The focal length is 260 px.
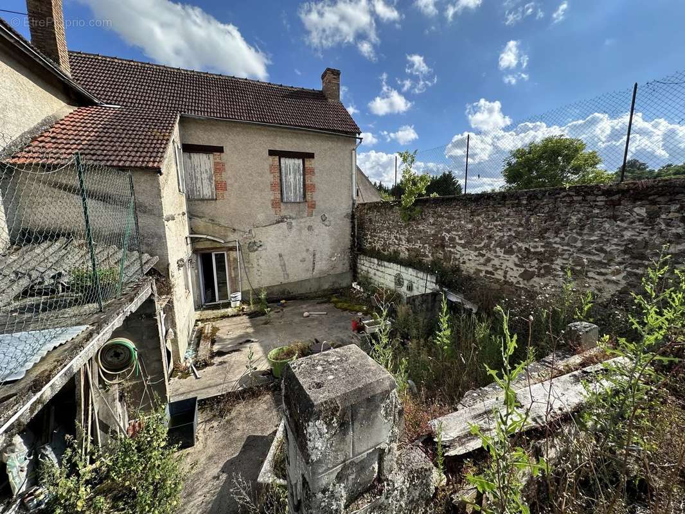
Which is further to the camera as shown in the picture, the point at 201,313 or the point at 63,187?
the point at 201,313

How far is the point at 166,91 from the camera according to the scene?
321 inches

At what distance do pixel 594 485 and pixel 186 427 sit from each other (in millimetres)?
4427

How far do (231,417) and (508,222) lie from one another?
250 inches

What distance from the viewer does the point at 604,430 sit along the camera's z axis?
70.7 inches

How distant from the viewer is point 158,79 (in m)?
8.50

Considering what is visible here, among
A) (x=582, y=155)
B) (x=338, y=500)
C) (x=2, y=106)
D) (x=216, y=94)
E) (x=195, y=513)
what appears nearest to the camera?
(x=338, y=500)

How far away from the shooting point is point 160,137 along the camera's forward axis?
5.25m

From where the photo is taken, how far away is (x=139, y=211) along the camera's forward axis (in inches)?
179

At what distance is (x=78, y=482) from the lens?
2.30m

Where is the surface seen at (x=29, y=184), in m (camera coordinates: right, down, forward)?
(-4.87, -1.12, 4.01)

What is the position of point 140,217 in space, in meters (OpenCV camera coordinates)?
(-3.57, -0.70, 4.55)

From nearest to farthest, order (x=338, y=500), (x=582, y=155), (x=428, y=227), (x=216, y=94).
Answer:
(x=338, y=500)
(x=428, y=227)
(x=216, y=94)
(x=582, y=155)

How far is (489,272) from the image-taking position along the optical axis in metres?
5.96

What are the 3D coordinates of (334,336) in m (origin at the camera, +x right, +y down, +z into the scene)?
(-0.20, 2.02, 6.52)

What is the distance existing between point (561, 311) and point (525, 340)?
2.44ft

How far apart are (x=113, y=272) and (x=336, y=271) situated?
773cm

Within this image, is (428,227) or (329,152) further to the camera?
(329,152)

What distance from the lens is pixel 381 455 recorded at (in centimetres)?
133

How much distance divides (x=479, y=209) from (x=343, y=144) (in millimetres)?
5919

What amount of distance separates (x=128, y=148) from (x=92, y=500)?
5.11m

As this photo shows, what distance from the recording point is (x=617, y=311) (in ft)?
12.9
